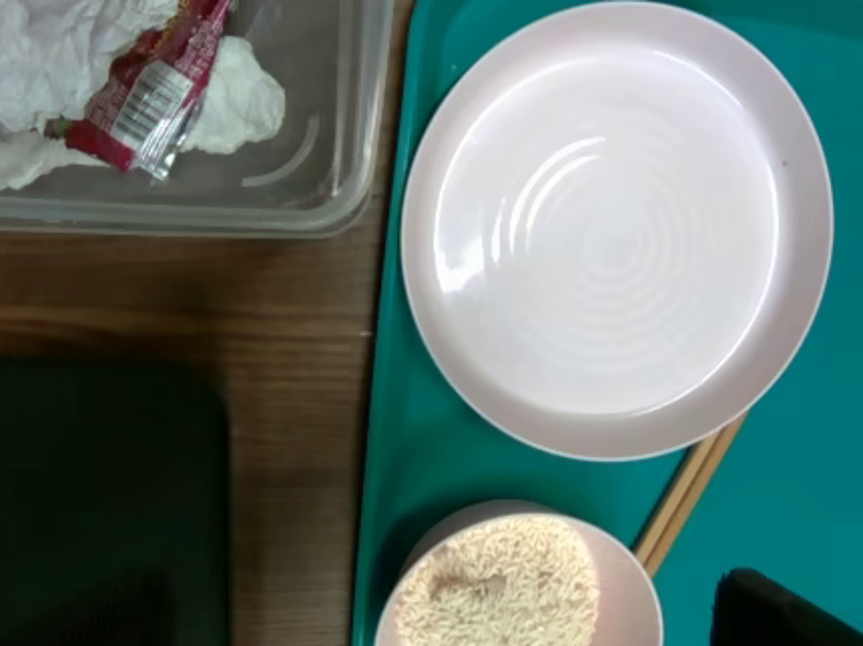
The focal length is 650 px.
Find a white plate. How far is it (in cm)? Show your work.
Pixel: (617, 219)
Endpoints: (402, 230), (831, 230)
Apparent span = 831 − 402 = 429 px
Physical span ≈ 18.5 cm
Distance from the camera = focal length × physical span / apparent span = 650 × 18.5 / 429 = 28.0 cm
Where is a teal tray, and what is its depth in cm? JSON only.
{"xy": [839, 498], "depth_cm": 32.7}
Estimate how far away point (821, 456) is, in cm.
32.1
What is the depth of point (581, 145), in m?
0.273
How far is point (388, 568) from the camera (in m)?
0.297
